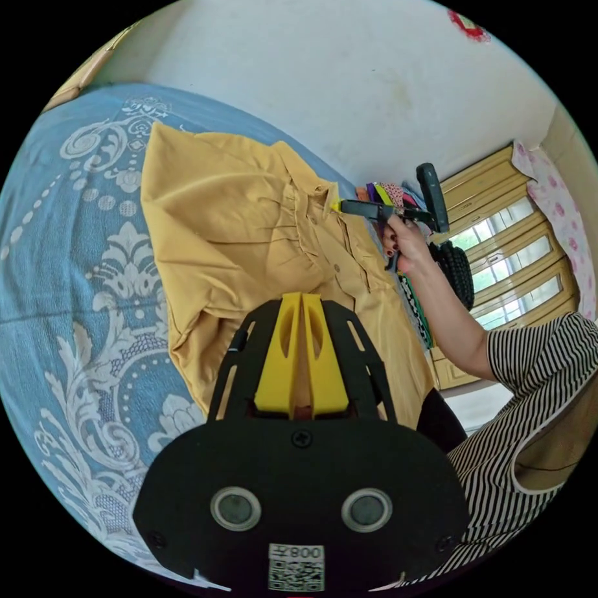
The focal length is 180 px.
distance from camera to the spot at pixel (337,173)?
0.730m.

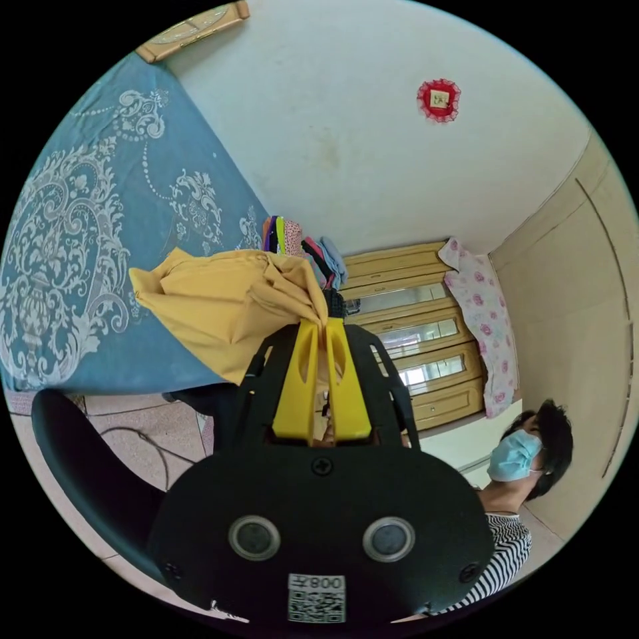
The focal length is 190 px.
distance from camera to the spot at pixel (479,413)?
1.315m.

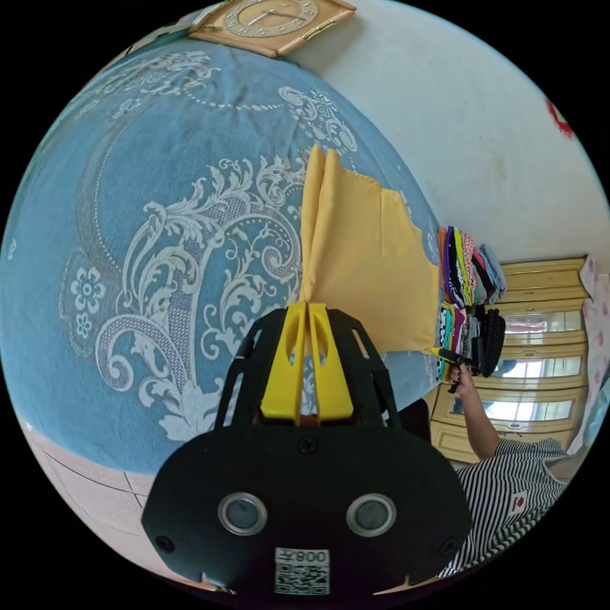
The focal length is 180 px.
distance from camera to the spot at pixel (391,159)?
0.452m.

